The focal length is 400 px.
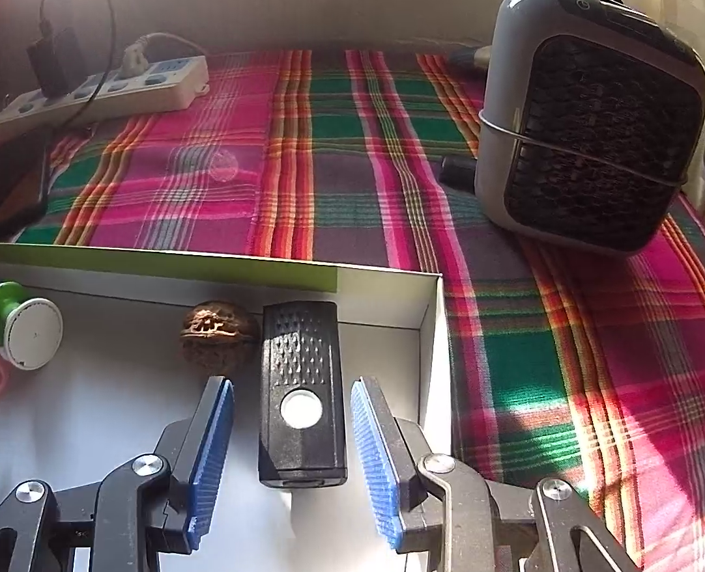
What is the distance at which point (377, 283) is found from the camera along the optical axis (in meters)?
0.147

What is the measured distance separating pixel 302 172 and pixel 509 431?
18.3 cm

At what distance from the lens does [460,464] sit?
0.081 meters

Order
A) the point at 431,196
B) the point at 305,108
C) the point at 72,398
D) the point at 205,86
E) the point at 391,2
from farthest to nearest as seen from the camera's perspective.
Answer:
the point at 391,2 > the point at 205,86 > the point at 305,108 > the point at 431,196 > the point at 72,398

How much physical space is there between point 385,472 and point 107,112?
365 millimetres

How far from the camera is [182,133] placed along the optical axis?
0.270 metres

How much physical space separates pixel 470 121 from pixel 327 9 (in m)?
0.232

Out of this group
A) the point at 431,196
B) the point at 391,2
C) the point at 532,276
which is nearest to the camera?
the point at 532,276

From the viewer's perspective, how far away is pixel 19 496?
0.171 ft

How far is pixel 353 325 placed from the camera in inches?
6.57

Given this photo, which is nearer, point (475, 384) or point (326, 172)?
point (475, 384)

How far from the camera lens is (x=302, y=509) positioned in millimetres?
120

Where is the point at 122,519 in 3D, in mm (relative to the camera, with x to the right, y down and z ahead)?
(-40, 43, 55)

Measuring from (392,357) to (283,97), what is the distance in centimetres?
24.9

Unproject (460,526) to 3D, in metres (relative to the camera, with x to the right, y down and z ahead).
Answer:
(0.022, 0.044, 0.063)

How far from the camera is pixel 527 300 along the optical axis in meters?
0.183

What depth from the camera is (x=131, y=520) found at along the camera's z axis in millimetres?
55

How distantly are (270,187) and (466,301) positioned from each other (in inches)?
5.05

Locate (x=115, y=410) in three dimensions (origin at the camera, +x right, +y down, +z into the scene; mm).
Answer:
(-93, 51, 135)

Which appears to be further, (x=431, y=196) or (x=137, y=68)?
(x=137, y=68)

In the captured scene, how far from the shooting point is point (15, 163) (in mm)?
239

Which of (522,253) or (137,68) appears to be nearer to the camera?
(522,253)

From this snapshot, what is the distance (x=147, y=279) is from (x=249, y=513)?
10.4 cm
